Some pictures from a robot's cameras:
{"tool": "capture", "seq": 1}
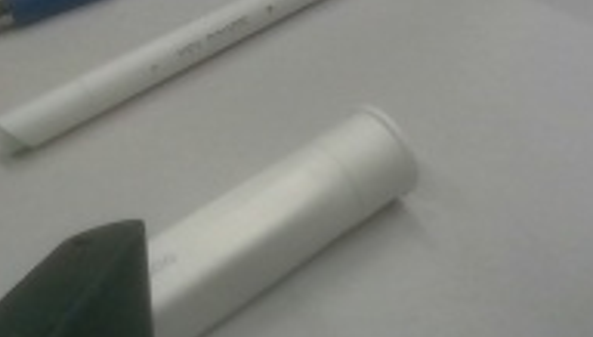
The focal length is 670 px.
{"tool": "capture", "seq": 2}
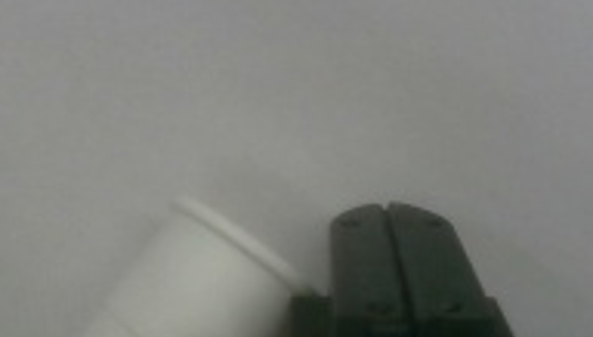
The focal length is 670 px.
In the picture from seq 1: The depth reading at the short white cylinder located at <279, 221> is 16 centimetres.
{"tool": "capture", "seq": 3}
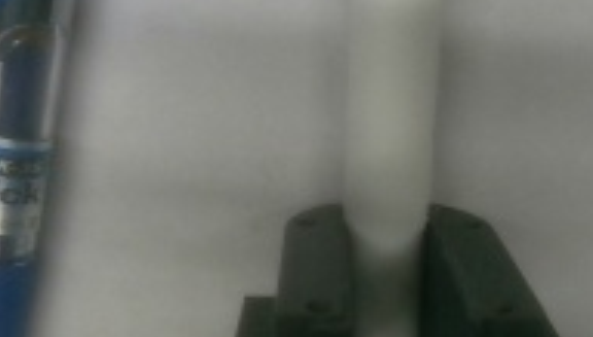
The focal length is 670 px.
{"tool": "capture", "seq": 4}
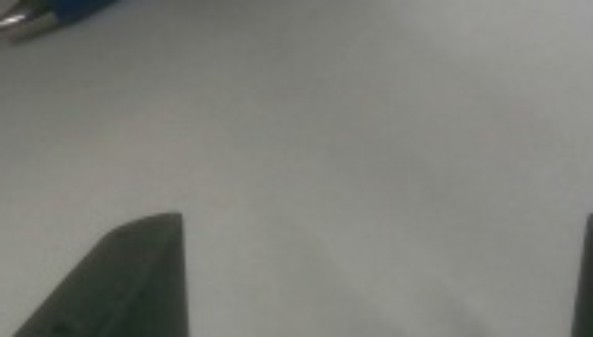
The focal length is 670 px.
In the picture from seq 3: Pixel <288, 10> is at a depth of 10 centimetres.
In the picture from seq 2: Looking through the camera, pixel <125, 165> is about 12 centimetres away.
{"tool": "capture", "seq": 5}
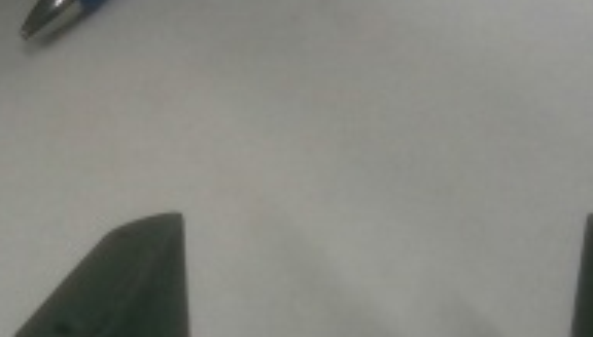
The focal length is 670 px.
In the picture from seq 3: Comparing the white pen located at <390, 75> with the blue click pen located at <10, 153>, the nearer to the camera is the white pen.
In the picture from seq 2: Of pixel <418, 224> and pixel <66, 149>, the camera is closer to pixel <418, 224>.
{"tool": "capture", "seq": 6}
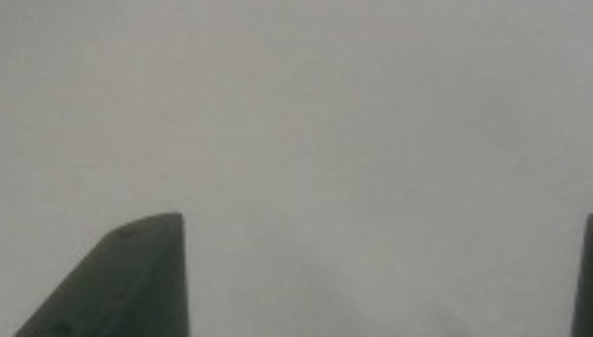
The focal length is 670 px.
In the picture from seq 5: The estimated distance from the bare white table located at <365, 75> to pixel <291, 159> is 3 centimetres.
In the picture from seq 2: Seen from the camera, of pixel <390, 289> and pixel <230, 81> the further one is pixel <230, 81>.
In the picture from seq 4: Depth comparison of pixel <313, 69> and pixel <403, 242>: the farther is pixel <313, 69>.
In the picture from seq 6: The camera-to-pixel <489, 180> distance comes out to 15 centimetres.
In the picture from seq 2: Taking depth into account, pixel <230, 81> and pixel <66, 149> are 3 centimetres apart.
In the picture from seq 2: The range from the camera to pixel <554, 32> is 13 centimetres.
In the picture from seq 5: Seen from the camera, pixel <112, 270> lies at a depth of 8 centimetres.
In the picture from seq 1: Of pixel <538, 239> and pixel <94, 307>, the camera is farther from pixel <538, 239>.
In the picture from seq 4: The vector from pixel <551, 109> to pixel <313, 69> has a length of 6 centimetres.
